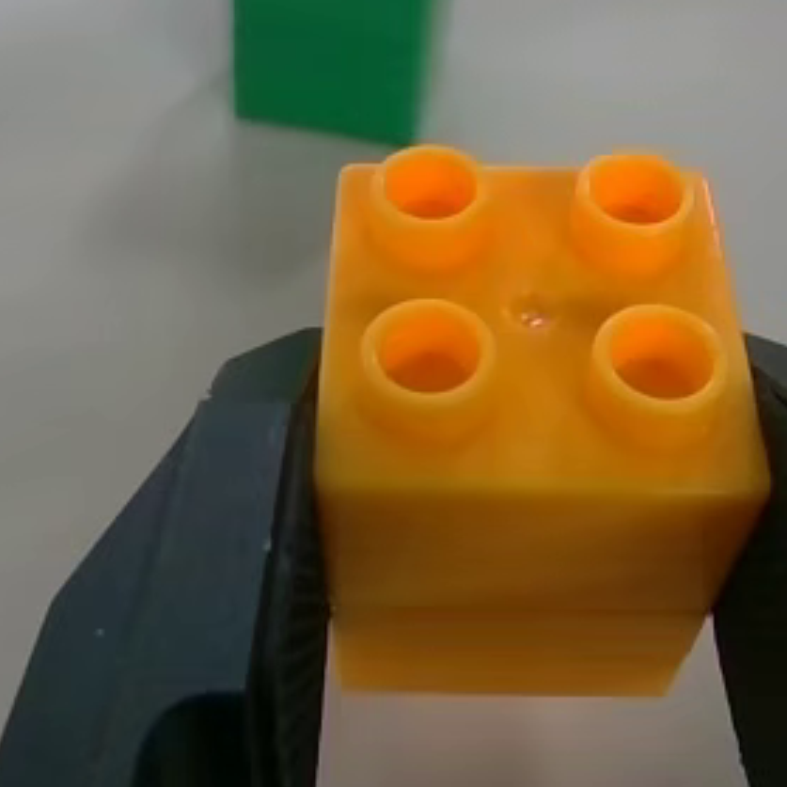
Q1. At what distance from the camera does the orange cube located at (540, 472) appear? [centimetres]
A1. roughly 7.7 cm

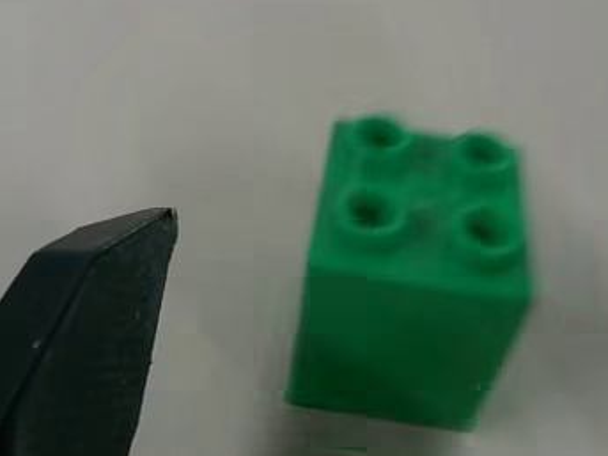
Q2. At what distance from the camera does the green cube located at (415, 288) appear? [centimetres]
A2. roughly 10.1 cm

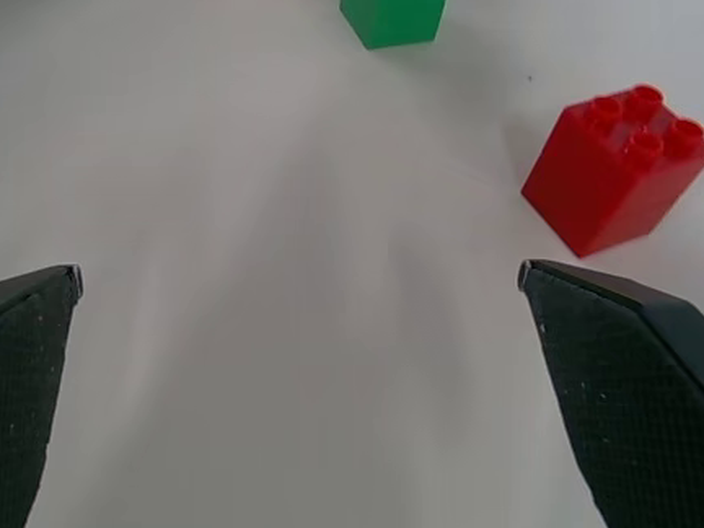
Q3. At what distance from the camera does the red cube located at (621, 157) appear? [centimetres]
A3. roughly 17.9 cm

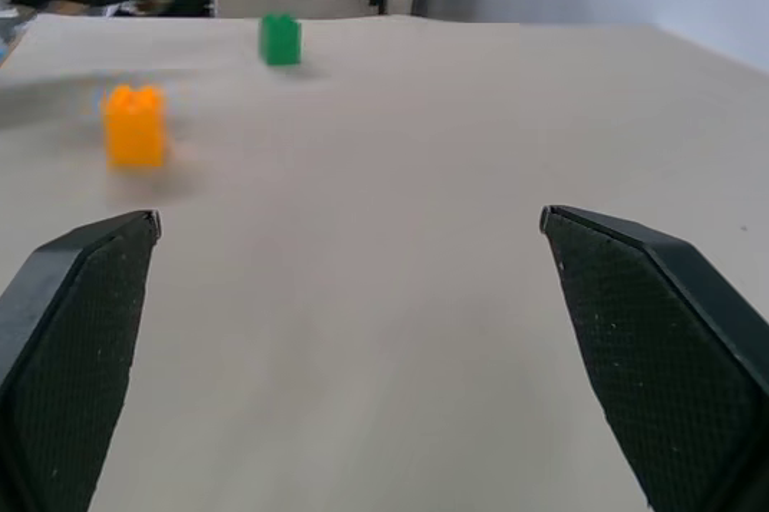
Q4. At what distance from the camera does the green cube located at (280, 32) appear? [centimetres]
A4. roughly 52.1 cm

